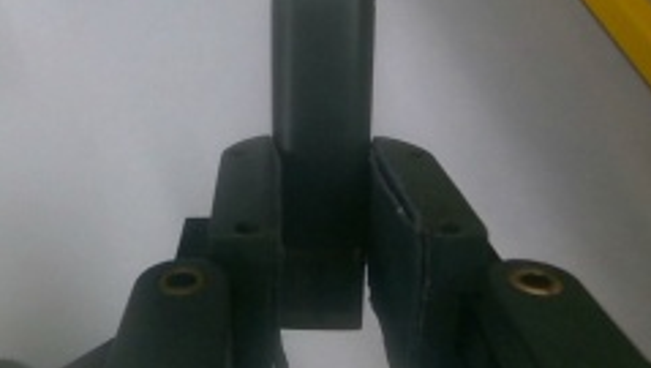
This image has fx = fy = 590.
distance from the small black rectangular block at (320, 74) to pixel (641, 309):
0.170 m.
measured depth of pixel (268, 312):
0.069 m.
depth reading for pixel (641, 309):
0.208 m.
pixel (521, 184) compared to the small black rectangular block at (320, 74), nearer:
The small black rectangular block at (320, 74).
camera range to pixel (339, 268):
0.090 m.
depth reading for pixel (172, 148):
0.230 m.
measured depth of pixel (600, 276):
0.212 m.
